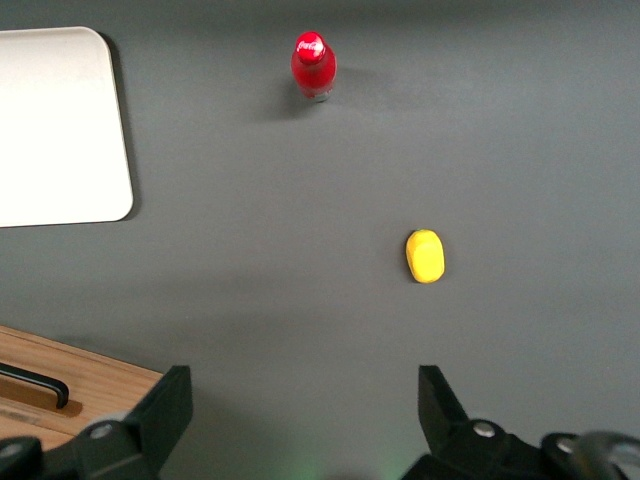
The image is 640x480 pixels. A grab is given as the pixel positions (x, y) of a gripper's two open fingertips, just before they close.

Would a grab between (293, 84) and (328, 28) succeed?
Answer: Yes

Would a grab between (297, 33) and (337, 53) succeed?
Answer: Yes

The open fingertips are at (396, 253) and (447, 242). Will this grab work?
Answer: Yes

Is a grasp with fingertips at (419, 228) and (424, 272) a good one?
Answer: No

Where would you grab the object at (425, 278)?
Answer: [[399, 257], [445, 252]]

